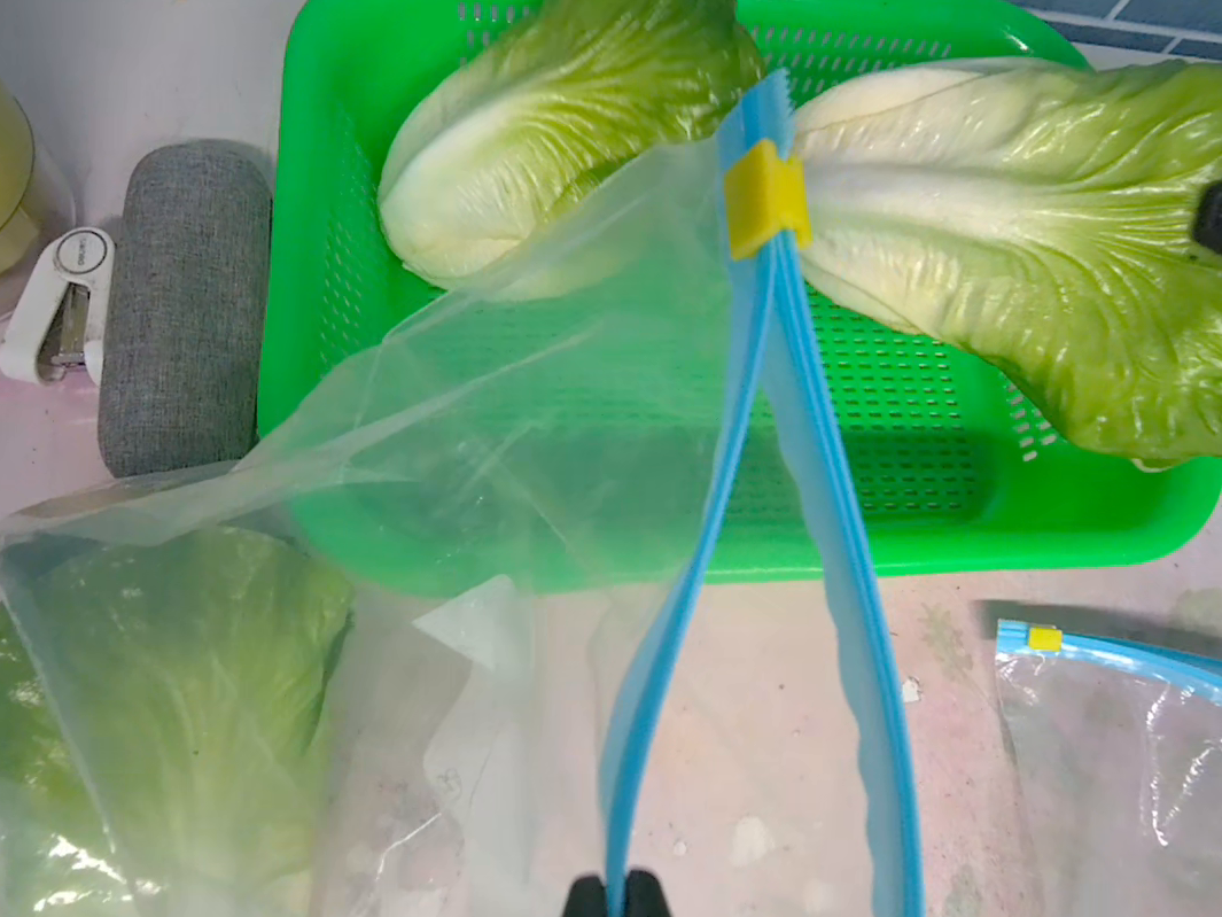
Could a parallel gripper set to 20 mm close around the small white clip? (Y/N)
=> N.
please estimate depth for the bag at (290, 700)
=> Roughly 262 mm.
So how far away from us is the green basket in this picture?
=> Roughly 383 mm.
